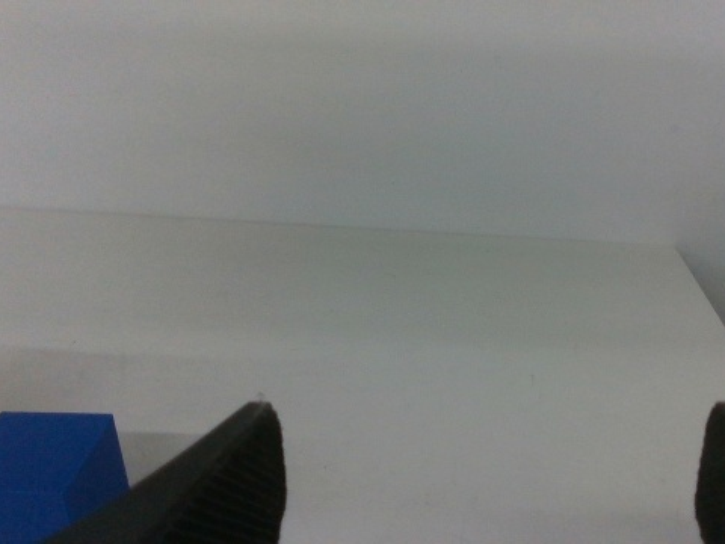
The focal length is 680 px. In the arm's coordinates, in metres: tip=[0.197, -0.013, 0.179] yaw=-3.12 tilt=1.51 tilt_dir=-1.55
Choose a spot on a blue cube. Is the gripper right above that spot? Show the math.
Blue cube: pixel (49, 461)
Where the gripper would land: below the image
Offset right in the image ≈ -0.168 m
Offset up in the image ≈ 0.130 m
Image right, in the arm's axes = (cos(yaw), sin(yaw)) = (cos(-3.12), sin(-3.12)) = (-1.000, -0.022)
Image up, in the arm's axes = (-sin(yaw), cos(yaw)) = (0.022, -1.000)
Move = offset right × image right + offset up × image up = -0.168 × (-1.000, -0.022) + 0.130 × (0.022, -1.000) = (0.171, -0.126) m
Goal = tip + move = (0.197, -0.013) + (0.171, -0.126) = (0.368, -0.139) m
Distance to move = √(0.171² + (-0.126)²) = 0.212 m
Lined up (within 0.02 m)? 0.212 ≥ 0.02, so no
